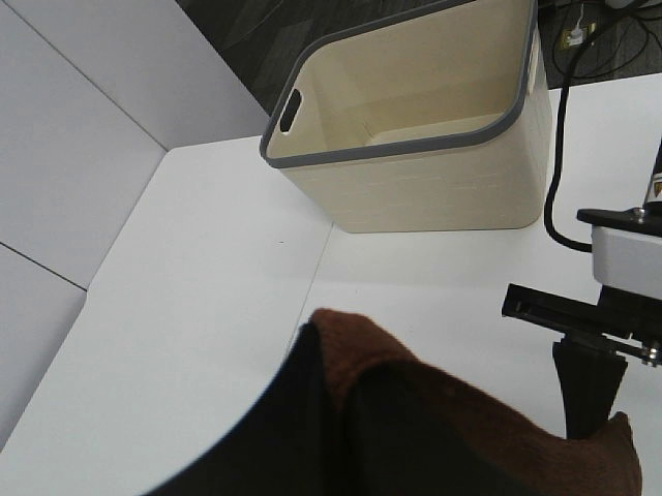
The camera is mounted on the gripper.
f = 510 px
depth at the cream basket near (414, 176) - 0.637 metres
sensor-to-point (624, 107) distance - 0.716 metres
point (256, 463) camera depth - 0.065 metres
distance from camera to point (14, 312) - 1.018 metres
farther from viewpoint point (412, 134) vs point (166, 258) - point (166, 258)
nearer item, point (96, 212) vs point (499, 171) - point (499, 171)
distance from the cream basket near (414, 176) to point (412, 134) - 0.281 metres
